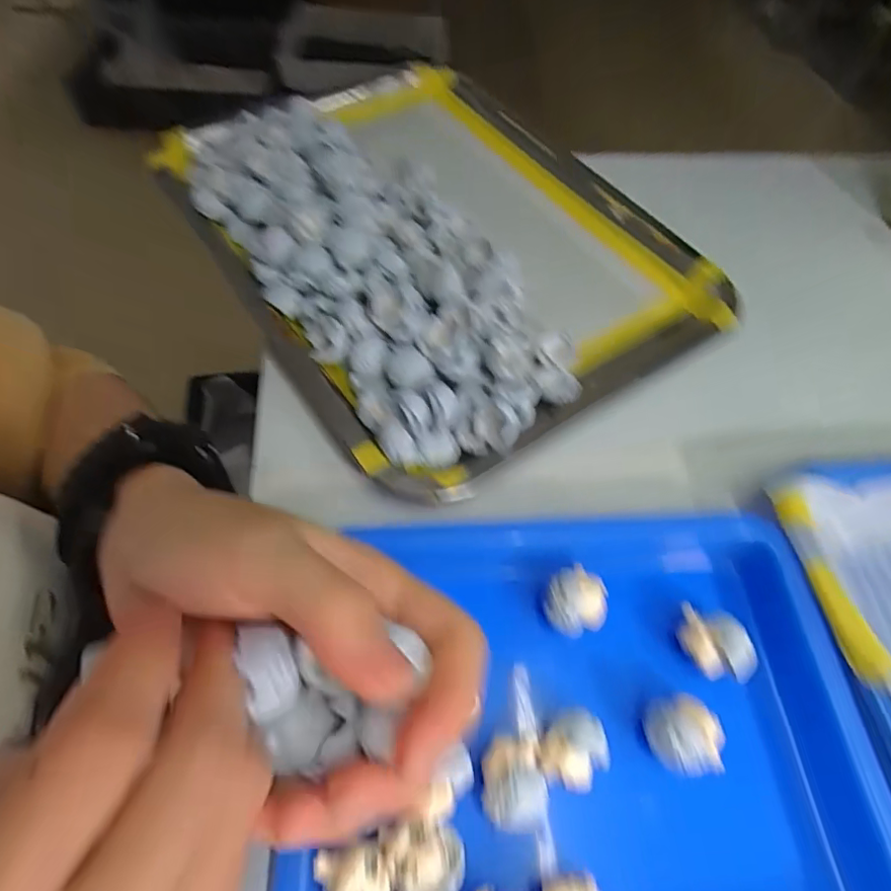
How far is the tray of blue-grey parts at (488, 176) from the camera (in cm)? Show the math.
Endpoints: (216, 126), (459, 501)
Real span ≈ 29.0 cm
Span in the image = √((459 - 216)² + (501 - 126)²) = 447 px
Focal length ≈ 570 px
Depth = focal length · real span / span in the image = 570 · 29.0 / 447 = 37.0 cm
